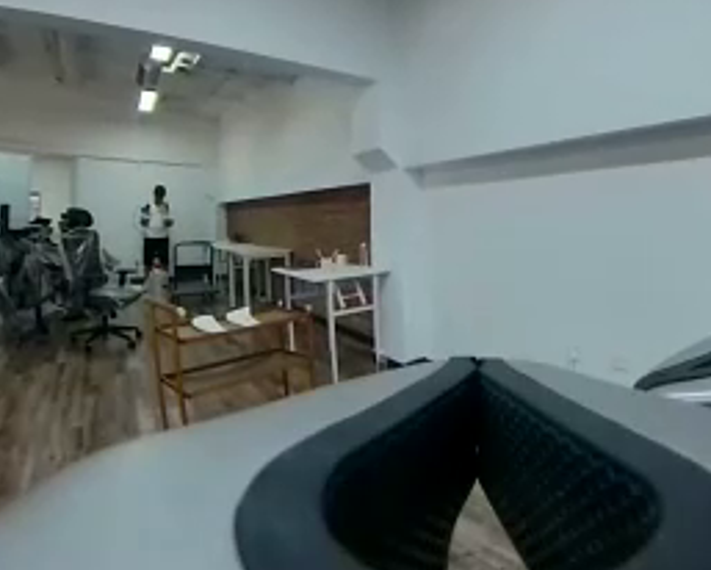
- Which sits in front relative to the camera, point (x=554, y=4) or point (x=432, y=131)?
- Point (x=554, y=4), I think.
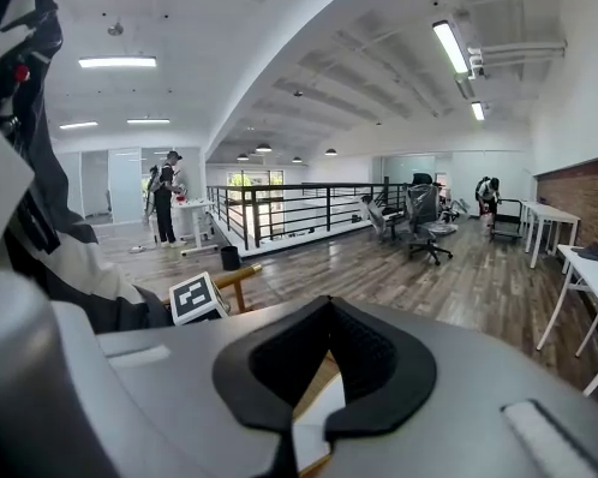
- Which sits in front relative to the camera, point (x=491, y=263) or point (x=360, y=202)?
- Point (x=491, y=263), I think.
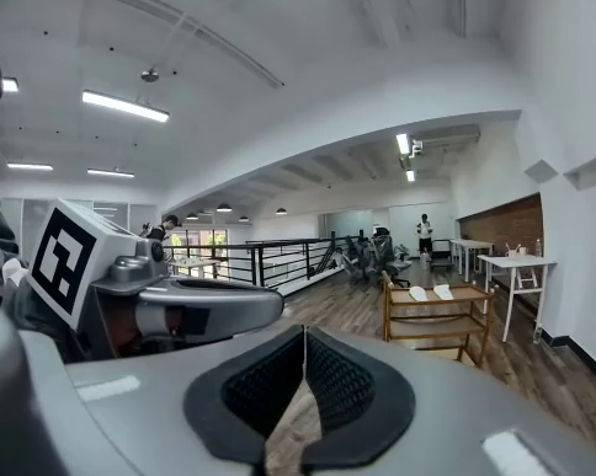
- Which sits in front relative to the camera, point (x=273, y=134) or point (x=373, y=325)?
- Point (x=373, y=325), I think.
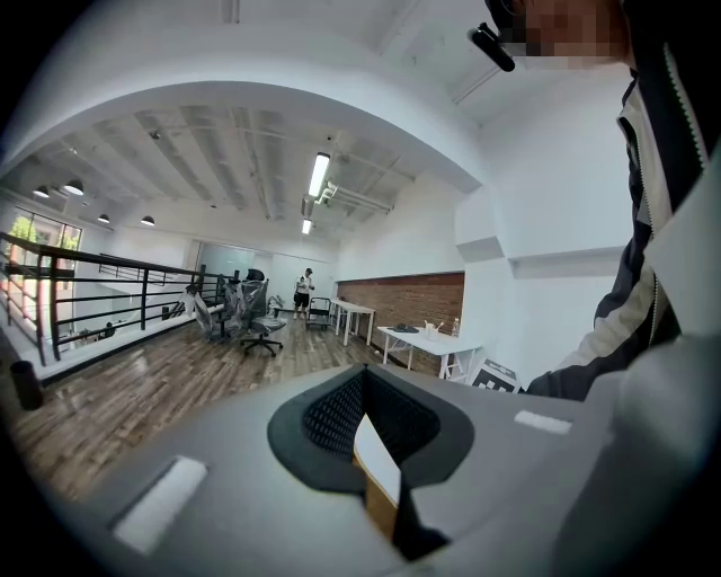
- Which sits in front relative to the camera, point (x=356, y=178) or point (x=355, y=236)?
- Point (x=356, y=178), I think.
